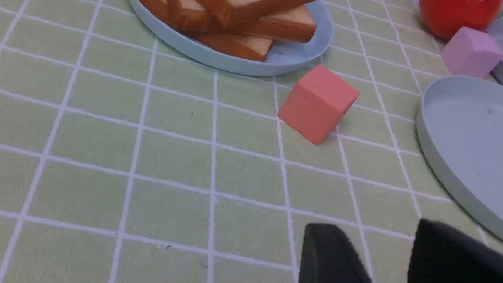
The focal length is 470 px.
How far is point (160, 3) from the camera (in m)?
0.350
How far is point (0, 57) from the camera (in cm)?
29.5
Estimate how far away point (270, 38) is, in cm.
36.4
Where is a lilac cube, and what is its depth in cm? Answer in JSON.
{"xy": [471, 54], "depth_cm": 44.3}
